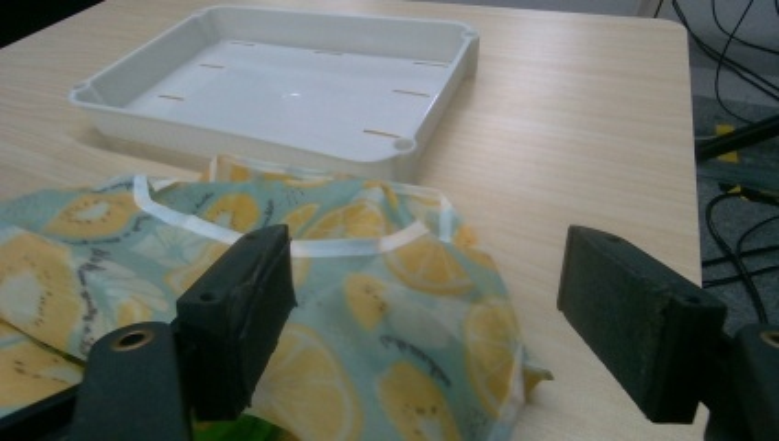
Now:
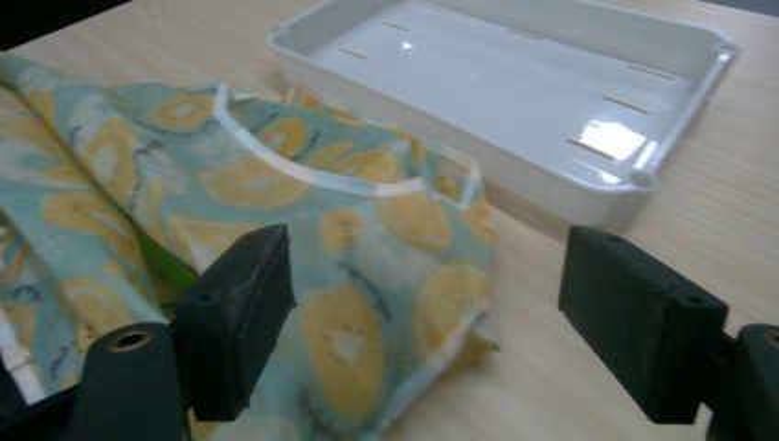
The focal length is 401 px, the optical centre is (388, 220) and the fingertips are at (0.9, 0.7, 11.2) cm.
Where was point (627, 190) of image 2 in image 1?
[393, 155]
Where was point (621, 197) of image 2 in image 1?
[392, 162]
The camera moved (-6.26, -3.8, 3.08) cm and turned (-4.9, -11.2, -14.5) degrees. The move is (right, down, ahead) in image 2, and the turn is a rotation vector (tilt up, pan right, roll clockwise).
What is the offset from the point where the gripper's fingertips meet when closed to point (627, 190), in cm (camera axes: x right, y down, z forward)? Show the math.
Match in image 1: (393, 155)
Lens distortion: small
Corrected for the turn = (393, 155) rotated by (4.9, 11.2, 14.5) degrees = (494, 131)
Shift in x = 494 - 627 = -133 px
Pixels from centre = 494 - 388 = 106 px
Depth = (focal length * move right - pixels from centre * move ahead) / shift = (401 * (-6.26) - 106 * 3.08) / (-133) = (-2510.26 - 326.48) / (-133) = -2836.74 / (-133) = 21.3 cm
Right of the camera = (x - centre x) * depth / focal length = (627 - 388) * 21.3 / 401 = 12.7 cm
Down from the camera = (y - centre y) * depth / focal length = (190 - 220) * 21.3 / 401 = -1.6 cm
From the fingertips = (right, down, depth) - fingertips = (12.7, -1.6, 21.3) - (0.9, 0.7, 11.2) = (11.8, -2.3, 10.1) cm
Between the fingers? no
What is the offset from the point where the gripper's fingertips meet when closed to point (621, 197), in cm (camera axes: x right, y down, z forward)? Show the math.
Match in image 1: (392, 162)
Lens distortion: small
Corrected for the turn = (392, 162) rotated by (4.9, 11.2, 14.5) degrees = (491, 138)
Shift in x = 491 - 621 = -130 px
Pixels from centre = 491 - 388 = 103 px
Depth = (focal length * move right - pixels from centre * move ahead) / shift = (401 * (-6.26) - 103 * 3.08) / (-130) = (-2510.26 - 317.24) / (-130) = -2827.5 / (-130) = 21.8 cm
Right of the camera = (x - centre x) * depth / focal length = (621 - 388) * 21.8 / 401 = 12.7 cm
Down from the camera = (y - centre y) * depth / focal length = (197 - 220) * 21.8 / 401 = -1.3 cm
From the fingertips = (right, down, depth) - fingertips = (12.7, -1.3, 21.8) - (0.9, 0.7, 11.2) = (11.8, -2.0, 10.6) cm
Between the fingers? no
